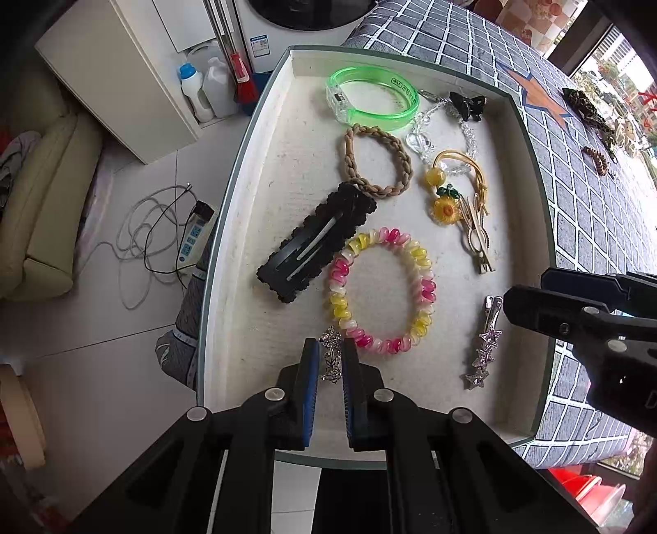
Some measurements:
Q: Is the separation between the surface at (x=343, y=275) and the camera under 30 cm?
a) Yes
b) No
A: a
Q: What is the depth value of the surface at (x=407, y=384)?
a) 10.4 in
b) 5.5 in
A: b
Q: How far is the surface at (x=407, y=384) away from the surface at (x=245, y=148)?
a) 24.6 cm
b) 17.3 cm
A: b
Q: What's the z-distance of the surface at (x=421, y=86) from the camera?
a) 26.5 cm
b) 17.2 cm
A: b
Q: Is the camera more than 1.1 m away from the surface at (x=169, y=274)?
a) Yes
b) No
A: b
